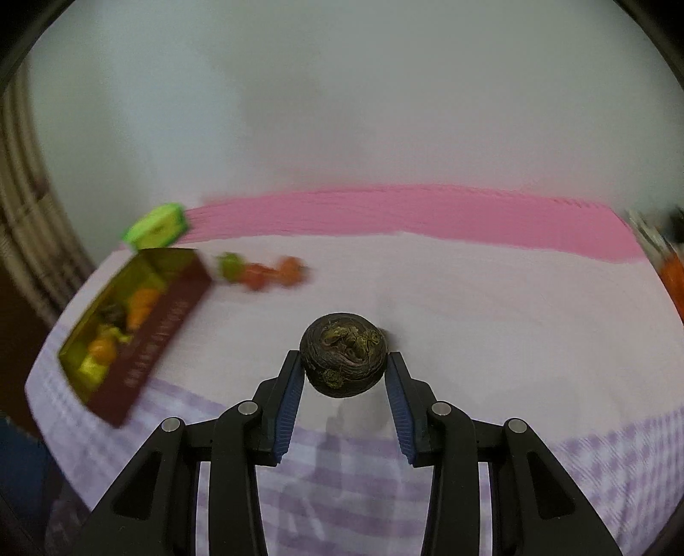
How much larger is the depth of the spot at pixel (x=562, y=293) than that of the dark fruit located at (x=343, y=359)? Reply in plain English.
The depth offset of the spot at pixel (x=562, y=293) relative to the dark fruit located at (x=343, y=359) is 4.4 in.
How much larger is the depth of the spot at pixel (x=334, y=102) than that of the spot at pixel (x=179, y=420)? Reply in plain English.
The depth offset of the spot at pixel (x=334, y=102) relative to the spot at pixel (x=179, y=420) is 10.9 in.
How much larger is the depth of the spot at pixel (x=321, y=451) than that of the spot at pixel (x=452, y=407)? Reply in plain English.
The depth offset of the spot at pixel (x=321, y=451) relative to the spot at pixel (x=452, y=407) is 3.1 in.
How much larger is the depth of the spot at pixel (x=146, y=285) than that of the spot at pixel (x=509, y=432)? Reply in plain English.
The depth offset of the spot at pixel (x=146, y=285) relative to the spot at pixel (x=509, y=432) is 10.9 in.
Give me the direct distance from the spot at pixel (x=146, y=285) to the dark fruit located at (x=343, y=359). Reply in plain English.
A string stretched from the spot at pixel (x=146, y=285) to the dark fruit located at (x=343, y=359) would measure 15.4 in.
